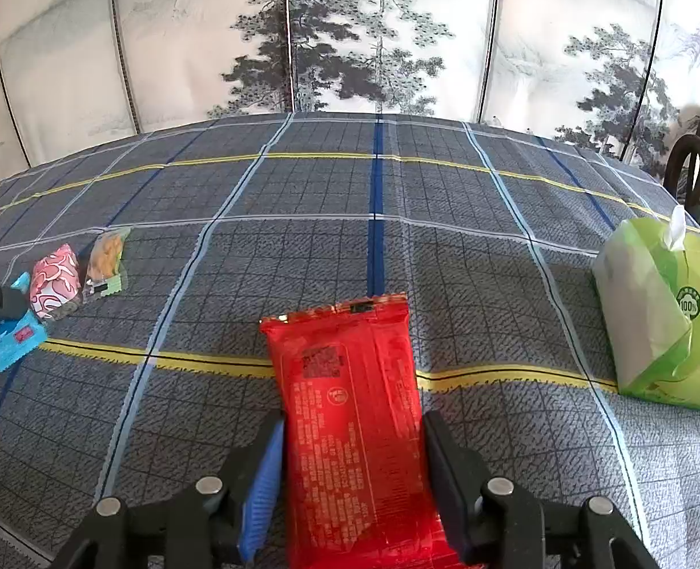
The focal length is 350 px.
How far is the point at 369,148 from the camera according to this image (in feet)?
1.012

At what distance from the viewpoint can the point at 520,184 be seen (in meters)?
0.273

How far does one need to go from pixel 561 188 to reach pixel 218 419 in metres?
0.329

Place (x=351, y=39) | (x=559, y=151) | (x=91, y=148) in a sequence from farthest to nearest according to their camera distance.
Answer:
(x=351, y=39), (x=91, y=148), (x=559, y=151)

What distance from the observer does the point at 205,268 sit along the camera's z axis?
187mm

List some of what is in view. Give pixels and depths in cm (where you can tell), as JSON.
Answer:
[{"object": "painted folding screen", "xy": [358, 23], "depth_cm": 65.6}, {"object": "green tissue pack", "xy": [695, 325]}, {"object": "red snack packet", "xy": [358, 445], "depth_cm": 10.0}]

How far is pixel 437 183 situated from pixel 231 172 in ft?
0.556

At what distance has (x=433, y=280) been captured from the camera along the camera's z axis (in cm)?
17.9

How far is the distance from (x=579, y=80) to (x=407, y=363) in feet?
3.369

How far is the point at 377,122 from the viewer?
371 millimetres

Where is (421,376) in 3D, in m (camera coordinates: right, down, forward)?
(0.029, 0.037, 0.137)

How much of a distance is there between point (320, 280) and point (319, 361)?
0.063 meters

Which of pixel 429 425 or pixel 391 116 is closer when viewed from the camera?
pixel 429 425

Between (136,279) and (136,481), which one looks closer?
(136,481)

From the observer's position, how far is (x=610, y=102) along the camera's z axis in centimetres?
70.1

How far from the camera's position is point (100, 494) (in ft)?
0.308

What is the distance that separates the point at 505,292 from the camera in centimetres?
17.5

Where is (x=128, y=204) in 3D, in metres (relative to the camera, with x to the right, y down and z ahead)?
(-0.187, -0.073, 0.252)
